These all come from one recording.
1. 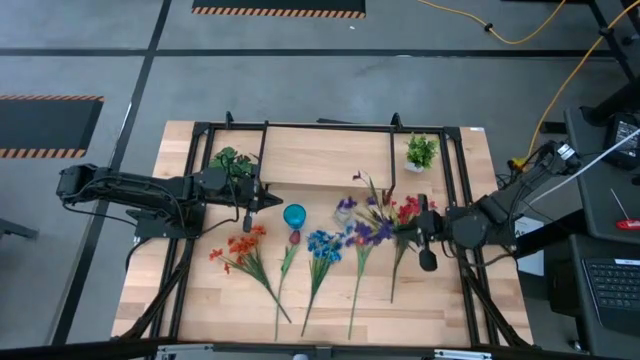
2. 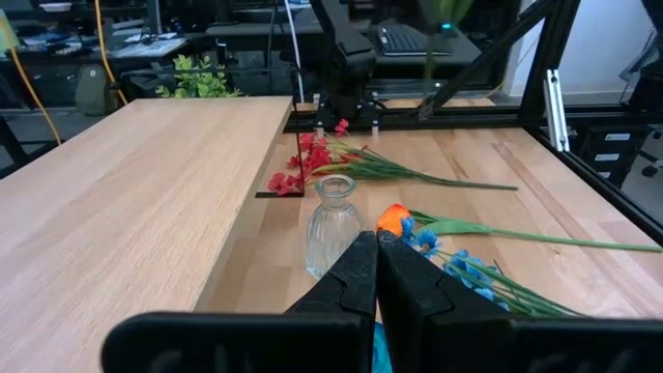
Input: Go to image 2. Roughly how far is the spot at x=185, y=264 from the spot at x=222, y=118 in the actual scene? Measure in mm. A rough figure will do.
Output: Around 209mm.
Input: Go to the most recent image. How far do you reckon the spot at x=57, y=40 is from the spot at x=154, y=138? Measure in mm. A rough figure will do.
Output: Around 2256mm.
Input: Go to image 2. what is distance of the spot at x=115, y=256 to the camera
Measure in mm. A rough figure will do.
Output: Around 185mm.
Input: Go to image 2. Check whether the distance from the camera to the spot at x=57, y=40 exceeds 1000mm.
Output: Yes.
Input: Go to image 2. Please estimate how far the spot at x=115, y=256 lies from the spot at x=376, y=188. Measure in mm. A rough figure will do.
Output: Around 363mm.
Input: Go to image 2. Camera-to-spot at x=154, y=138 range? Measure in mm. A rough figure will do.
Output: Around 313mm.
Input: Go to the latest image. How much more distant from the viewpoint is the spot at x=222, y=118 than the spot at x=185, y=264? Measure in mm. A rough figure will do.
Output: Around 171mm.
